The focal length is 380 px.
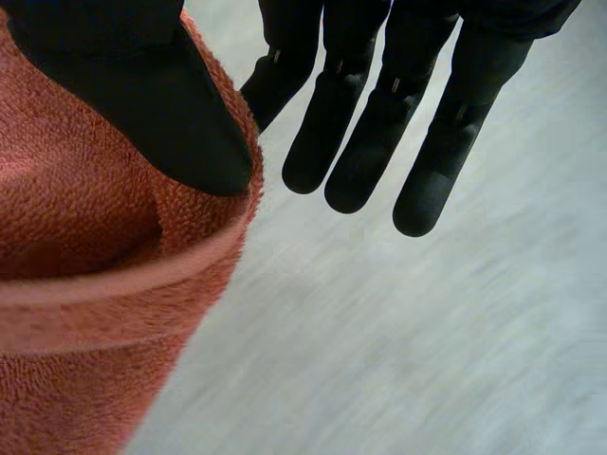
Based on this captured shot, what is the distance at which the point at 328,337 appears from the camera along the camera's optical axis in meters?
0.541

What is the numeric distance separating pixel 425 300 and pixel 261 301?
26.2cm

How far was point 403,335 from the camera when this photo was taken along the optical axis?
0.568 m

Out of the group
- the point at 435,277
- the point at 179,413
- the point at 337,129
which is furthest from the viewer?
the point at 435,277

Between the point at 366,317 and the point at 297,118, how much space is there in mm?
351

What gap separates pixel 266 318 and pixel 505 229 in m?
0.460

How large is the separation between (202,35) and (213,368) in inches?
21.97

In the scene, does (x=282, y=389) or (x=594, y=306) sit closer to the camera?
(x=282, y=389)

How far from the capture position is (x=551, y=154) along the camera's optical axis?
0.758 m

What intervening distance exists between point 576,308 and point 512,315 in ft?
0.450

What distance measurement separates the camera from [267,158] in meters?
0.611

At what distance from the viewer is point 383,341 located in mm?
558

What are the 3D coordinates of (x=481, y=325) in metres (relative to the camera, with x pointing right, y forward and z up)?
(0.294, 0.602, -0.164)

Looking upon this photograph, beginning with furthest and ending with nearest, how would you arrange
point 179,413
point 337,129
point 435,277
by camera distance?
point 435,277, point 179,413, point 337,129

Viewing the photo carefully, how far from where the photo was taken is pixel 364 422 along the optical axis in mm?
514

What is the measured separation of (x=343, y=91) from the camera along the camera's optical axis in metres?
0.142

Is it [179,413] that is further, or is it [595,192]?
[595,192]

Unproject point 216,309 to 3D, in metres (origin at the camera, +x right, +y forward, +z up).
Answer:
(-0.115, 0.517, -0.118)

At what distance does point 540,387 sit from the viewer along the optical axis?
1.945 feet

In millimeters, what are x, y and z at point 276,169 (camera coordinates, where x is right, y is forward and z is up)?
(-38, 607, 90)

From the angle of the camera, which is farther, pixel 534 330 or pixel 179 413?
pixel 534 330

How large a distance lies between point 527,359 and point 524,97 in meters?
0.541

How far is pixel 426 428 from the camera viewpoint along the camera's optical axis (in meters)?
0.531
